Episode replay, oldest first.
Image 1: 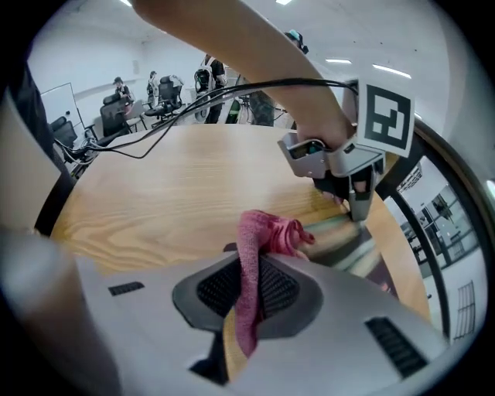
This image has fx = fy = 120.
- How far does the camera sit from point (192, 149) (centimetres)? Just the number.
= 22.1
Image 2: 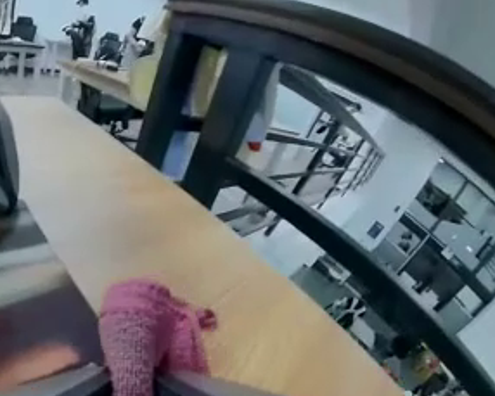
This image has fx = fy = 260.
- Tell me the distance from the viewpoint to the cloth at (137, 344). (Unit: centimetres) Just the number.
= 8.3
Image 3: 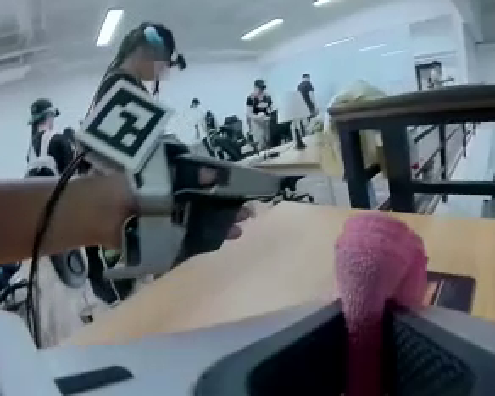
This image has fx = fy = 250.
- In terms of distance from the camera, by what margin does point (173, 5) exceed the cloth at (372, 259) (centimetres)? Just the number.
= 460.4
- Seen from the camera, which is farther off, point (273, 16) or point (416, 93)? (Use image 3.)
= point (273, 16)
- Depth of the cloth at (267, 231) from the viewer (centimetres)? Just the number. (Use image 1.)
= 10.7
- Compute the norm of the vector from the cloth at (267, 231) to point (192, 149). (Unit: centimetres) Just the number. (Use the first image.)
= 22.1
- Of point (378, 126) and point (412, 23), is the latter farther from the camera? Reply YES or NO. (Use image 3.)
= YES
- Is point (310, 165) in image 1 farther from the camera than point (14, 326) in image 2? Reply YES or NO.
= YES
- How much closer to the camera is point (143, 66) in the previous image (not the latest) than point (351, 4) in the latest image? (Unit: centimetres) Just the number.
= 364.4
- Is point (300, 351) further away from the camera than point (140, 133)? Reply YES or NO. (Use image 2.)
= NO
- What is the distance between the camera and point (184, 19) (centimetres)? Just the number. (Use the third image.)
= 532.6
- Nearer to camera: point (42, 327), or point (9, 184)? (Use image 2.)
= point (42, 327)
